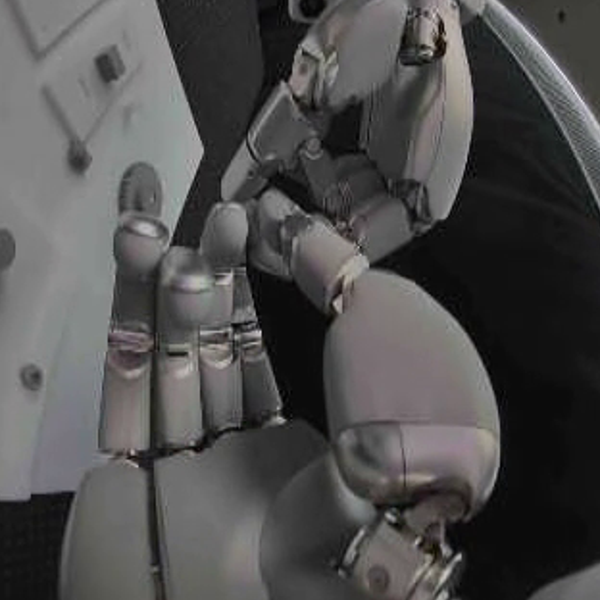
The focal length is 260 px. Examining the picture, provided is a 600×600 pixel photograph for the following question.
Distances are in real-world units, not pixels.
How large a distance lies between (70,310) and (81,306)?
0.012m

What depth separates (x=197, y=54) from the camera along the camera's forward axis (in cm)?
28.5

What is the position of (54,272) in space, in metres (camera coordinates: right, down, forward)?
(-0.183, -0.012, 0.139)

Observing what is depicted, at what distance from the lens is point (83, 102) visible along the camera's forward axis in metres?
0.133

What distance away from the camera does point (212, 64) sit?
1.099 ft

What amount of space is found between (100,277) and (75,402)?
9.3cm

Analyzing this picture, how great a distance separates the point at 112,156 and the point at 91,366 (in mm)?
154

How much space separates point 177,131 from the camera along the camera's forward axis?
0.276 meters

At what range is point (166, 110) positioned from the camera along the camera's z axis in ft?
0.802

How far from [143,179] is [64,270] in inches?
4.15

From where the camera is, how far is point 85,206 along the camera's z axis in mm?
160

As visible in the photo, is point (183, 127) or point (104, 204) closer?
point (104, 204)

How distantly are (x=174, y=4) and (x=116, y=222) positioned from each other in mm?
230

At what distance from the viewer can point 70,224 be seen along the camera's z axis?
147mm

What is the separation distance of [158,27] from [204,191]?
0.712 ft

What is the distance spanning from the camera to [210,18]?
29.3 centimetres

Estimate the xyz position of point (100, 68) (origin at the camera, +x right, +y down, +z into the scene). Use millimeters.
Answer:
(-163, -149, 136)

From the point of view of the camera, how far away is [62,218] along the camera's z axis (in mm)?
139

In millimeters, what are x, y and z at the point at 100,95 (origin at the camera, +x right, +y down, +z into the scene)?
(-167, -135, 148)
